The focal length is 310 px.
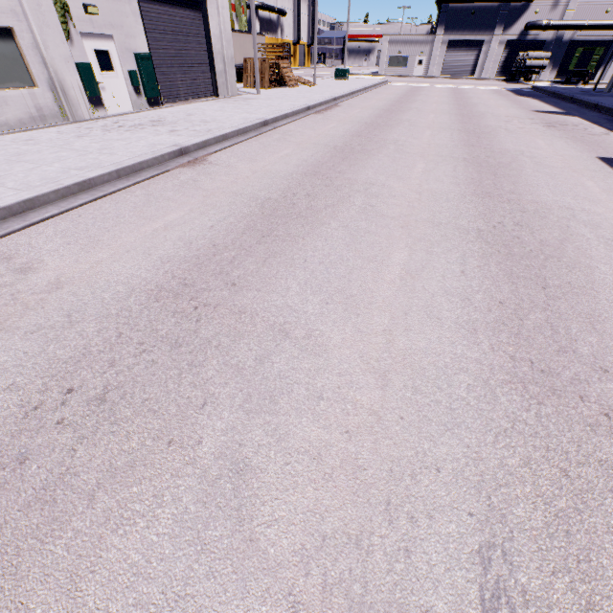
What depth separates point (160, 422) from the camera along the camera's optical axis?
2.28 meters

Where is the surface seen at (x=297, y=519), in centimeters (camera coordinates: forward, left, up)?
(182, 5, -126)

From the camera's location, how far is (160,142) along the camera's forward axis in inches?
329

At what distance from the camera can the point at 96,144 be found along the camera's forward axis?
8039mm

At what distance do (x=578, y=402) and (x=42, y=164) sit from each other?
9.57 m

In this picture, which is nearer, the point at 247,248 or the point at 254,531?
the point at 254,531

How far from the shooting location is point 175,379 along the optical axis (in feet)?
8.47

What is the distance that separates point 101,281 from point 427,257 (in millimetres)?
4212

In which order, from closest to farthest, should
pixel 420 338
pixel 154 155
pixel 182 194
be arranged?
pixel 420 338
pixel 182 194
pixel 154 155

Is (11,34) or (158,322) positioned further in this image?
(11,34)

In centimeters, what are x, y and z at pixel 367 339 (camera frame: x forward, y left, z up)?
(299, -59, -32)

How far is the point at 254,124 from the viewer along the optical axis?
1095 centimetres

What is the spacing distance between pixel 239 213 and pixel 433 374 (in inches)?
163

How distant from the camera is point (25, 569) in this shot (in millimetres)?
1619

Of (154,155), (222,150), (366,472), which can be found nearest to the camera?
(366,472)

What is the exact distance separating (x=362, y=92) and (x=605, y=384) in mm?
28082

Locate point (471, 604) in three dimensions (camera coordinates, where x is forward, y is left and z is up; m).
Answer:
(1.54, -0.83, -1.50)

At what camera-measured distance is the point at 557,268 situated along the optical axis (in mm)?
4094

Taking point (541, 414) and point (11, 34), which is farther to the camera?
point (11, 34)

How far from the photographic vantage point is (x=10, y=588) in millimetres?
1561

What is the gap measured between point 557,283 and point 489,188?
3.73 meters

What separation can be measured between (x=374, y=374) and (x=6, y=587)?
2534mm

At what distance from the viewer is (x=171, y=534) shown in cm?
175
